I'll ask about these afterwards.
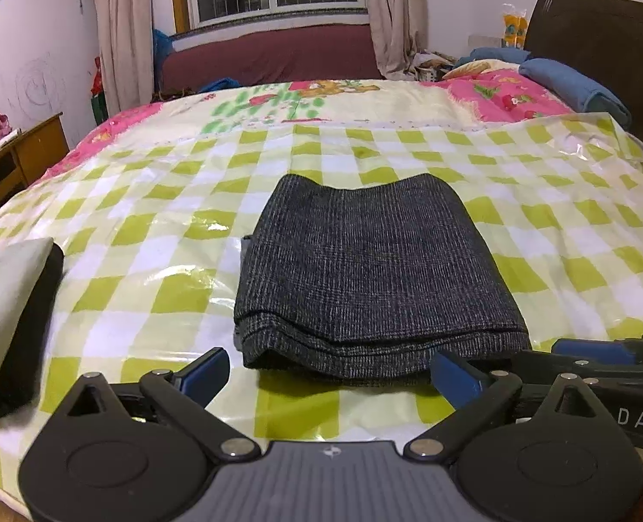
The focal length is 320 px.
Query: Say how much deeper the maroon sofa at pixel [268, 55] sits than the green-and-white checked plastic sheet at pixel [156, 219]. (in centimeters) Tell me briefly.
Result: Looks like 148 centimeters.
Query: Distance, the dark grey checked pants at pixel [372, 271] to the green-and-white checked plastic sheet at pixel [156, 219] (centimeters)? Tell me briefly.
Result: About 28 centimeters, straight-line.
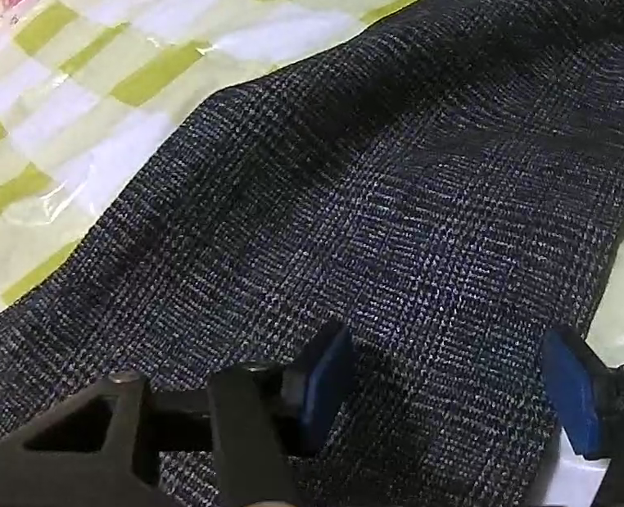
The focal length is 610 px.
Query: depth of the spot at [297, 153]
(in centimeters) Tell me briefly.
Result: I'd estimate 21 centimeters.
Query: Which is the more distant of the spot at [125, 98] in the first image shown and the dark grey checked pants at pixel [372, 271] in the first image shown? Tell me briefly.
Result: Looks like the spot at [125, 98] in the first image shown.
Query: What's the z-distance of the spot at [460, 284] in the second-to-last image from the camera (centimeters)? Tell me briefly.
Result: It's 23 centimeters away.
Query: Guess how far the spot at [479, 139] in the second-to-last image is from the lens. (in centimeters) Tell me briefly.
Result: Roughly 61 centimeters.
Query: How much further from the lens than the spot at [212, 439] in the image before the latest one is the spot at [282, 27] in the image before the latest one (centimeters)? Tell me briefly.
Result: Looks like 178 centimeters.
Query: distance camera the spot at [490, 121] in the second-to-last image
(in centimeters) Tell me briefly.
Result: Maybe 67 centimeters.
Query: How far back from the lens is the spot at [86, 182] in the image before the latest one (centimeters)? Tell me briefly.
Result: Maybe 50 centimeters.
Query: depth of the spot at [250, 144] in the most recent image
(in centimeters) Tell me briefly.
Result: 20 centimeters.
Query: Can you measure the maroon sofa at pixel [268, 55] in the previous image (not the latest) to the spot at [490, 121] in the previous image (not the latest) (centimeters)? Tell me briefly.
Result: They're about 176 centimeters apart.
